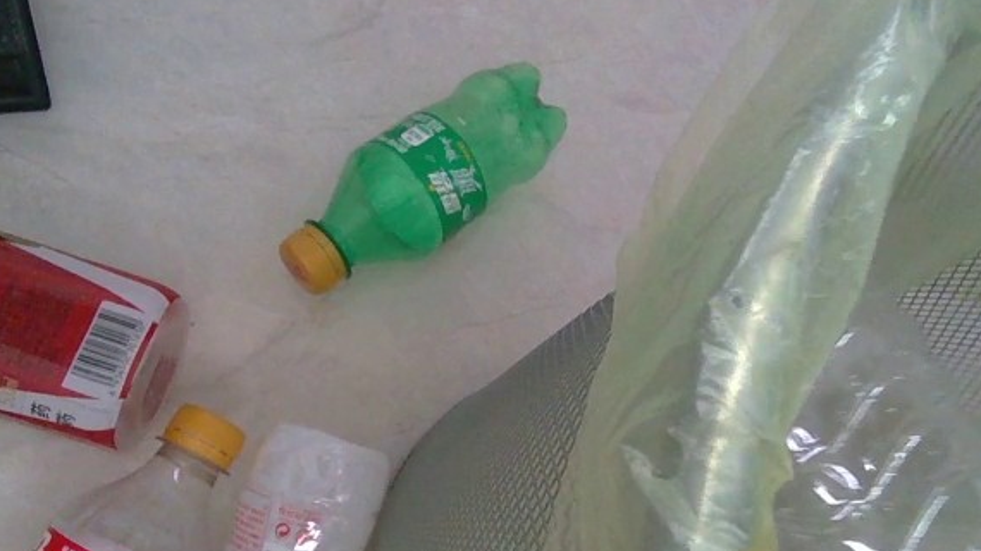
<question>In a top-to-bottom list of what's in the photo, would the green bottle at (412, 186) be placed after the white bottle at (312, 496)?</question>
<answer>No</answer>
<question>On which side should I place a label so it stays clear of the white bottle at (312, 496), left or right?</question>
<answer>Right</answer>
<question>In pixel coordinates where y counts downward from the top row, which of the green bottle at (412, 186) or the white bottle at (312, 496) has the smaller y value?</question>
<answer>The green bottle</answer>
<question>Swinging the camera to the right, is the white bottle at (312, 496) lost from view earlier or later than the middle of the current shot?</question>
<answer>Earlier</answer>
